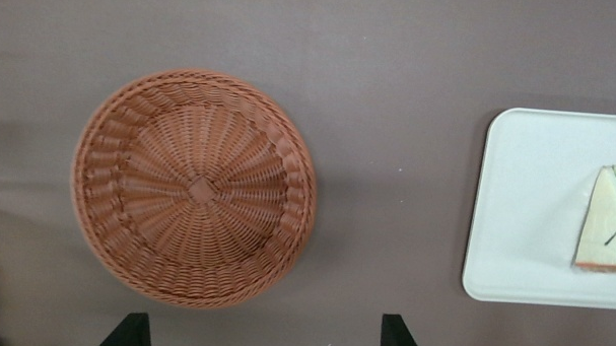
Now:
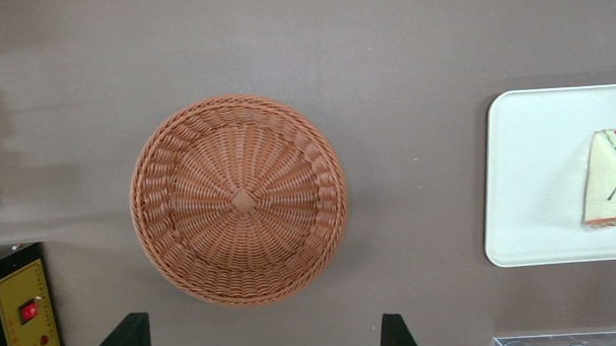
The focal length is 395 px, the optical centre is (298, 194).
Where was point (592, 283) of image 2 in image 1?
[572, 329]
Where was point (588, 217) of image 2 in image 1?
[579, 259]
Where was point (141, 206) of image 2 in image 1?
[84, 182]
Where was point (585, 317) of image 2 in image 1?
out of view
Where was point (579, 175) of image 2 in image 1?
[578, 211]
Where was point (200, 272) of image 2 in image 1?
[145, 262]
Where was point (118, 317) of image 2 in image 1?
[52, 297]
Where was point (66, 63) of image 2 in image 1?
[16, 6]
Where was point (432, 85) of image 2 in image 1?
[430, 89]
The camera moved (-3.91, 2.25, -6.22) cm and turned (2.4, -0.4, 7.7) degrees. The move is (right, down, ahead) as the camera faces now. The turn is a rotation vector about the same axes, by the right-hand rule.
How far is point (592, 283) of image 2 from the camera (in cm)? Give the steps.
Same point in image 1: (572, 329)
Lens distortion: small
Without the rotation = (572, 329) rotated by (-2.4, 0.4, -7.7) degrees = (597, 309)
Shift in y = 309 − 283 = 26 px
Pixels from centre = 309 − 194 = 115 px
Depth = (focal length × move down − pixels from centre × move ahead) / shift = (395 × 2.25 − 115 × (-6.22)) / 26 = (888.75 − (-715.3)) / 26 = 1604.05 / 26 = 61.7 cm
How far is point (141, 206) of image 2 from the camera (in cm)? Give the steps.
Same point in image 1: (84, 182)
Lens distortion: small
Without the rotation = (84, 182) rotated by (-2.4, 0.4, -7.7) degrees = (89, 227)
Shift in x = 89 − 141 = -52 px
Pixels from centre = 89 − 298 = -209 px
Depth = (focal length × move right − pixels from centre × move ahead) / shift = (395 × (-3.91) − (-209) × (-6.22)) / (-52) = (-1544.45 − 1299.98) / (-52) = -2844.43 / (-52) = 54.7 cm
